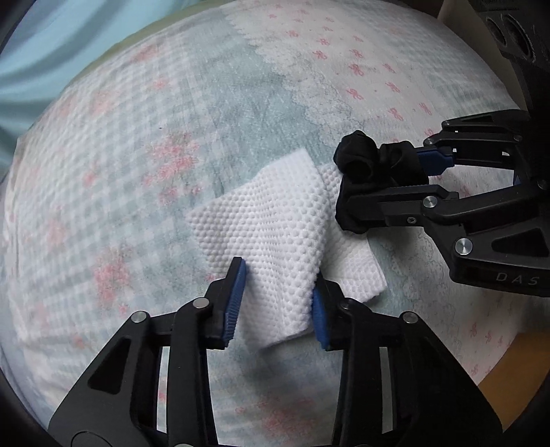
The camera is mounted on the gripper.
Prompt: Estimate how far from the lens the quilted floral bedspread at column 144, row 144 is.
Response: roughly 142 mm

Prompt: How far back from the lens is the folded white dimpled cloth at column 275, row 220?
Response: roughly 109 mm

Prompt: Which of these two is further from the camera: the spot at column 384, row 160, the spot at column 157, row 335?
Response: the spot at column 384, row 160

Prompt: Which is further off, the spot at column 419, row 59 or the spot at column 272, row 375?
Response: the spot at column 419, row 59

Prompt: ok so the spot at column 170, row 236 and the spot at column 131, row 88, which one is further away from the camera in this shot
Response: the spot at column 131, row 88

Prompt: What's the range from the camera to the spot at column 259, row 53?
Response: roughly 167 mm

